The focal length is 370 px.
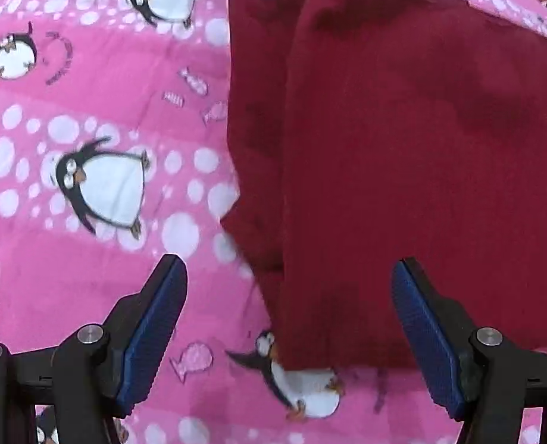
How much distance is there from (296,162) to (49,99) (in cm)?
14.7

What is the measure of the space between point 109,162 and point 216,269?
0.080 metres

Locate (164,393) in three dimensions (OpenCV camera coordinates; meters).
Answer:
(-0.048, 0.077, 0.145)

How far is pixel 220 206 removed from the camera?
18.7cm

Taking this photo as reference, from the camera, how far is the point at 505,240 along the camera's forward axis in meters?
0.188

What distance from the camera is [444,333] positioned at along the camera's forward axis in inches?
3.07

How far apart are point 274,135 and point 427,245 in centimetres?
9.7

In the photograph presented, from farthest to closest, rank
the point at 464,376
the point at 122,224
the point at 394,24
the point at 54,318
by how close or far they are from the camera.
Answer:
the point at 394,24 > the point at 122,224 > the point at 54,318 > the point at 464,376

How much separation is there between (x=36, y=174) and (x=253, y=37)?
0.146 metres

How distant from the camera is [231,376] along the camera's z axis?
0.154 m

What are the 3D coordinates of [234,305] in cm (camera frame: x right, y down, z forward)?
(-1.8, 3.9, 16.8)

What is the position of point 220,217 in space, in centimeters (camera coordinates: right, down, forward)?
(-2.7, -0.2, 18.5)

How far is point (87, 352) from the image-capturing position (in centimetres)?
7.1

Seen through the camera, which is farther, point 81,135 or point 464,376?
point 81,135

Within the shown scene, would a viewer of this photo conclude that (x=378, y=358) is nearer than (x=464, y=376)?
No

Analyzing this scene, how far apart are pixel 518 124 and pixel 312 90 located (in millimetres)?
157

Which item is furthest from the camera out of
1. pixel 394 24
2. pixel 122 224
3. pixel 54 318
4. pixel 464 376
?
pixel 394 24

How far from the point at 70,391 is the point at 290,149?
140 mm

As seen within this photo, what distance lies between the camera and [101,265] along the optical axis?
0.529 ft

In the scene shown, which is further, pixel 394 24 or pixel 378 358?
pixel 394 24

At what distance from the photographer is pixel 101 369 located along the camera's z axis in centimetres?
7.0

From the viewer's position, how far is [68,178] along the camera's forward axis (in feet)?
0.555

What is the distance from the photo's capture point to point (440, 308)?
8.6cm
